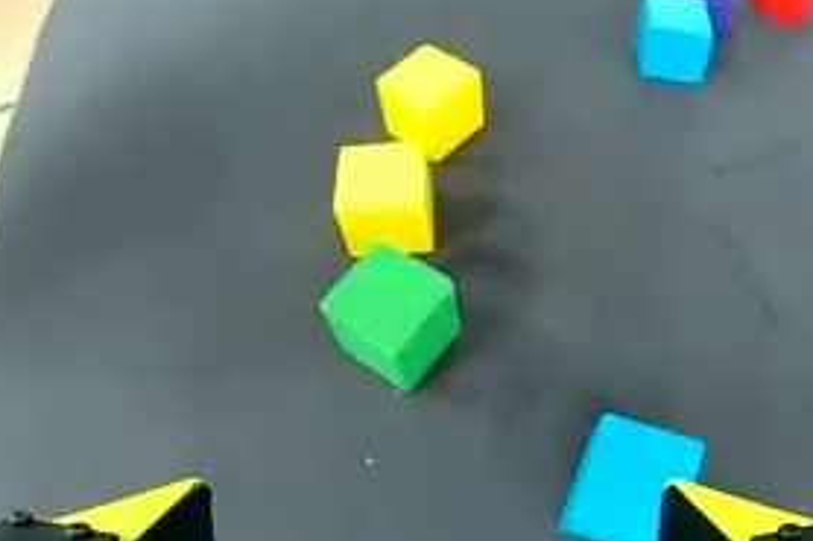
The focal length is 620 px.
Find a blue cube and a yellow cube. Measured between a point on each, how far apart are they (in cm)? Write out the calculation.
Blue cube: pixel (630, 457), depth ≈ 15.1 cm
Yellow cube: pixel (428, 89), depth ≈ 23.0 cm
Offset across the image ≈ 13.1 cm
Depth offset = 23.0 − 15.1 = 7.9 cm
Distance = √(offset across the image² + depth offset²) = √(13.1² + 7.9²) = 15.3 cm
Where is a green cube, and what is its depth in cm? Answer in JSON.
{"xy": [390, 311], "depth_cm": 18.0}
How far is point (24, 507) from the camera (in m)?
0.180
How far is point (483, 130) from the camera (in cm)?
25.7
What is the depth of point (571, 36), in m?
0.287
